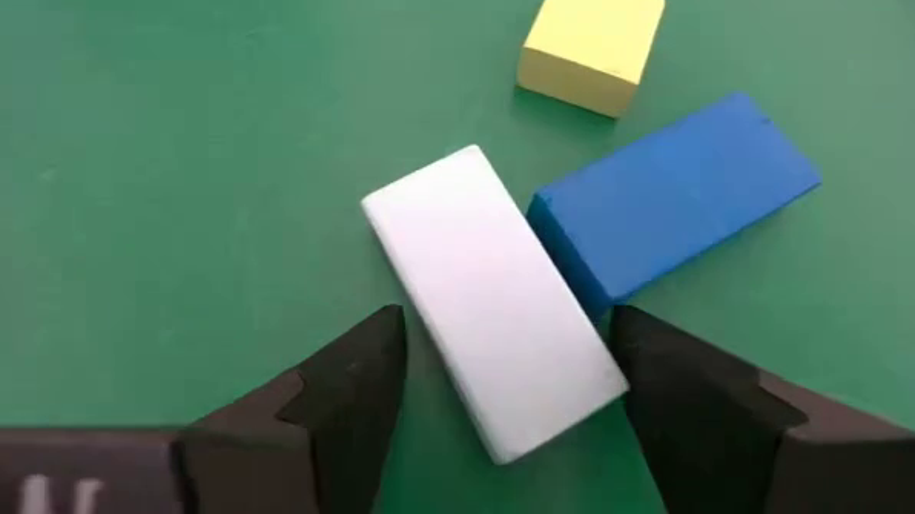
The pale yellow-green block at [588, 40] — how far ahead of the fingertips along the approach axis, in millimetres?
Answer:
25
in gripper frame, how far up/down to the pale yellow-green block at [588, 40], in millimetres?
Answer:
up: 59
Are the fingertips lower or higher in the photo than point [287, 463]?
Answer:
higher
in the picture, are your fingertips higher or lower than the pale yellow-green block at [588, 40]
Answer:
lower
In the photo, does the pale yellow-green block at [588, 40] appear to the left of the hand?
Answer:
no
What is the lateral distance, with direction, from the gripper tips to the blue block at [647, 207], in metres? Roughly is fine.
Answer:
right: 0.03
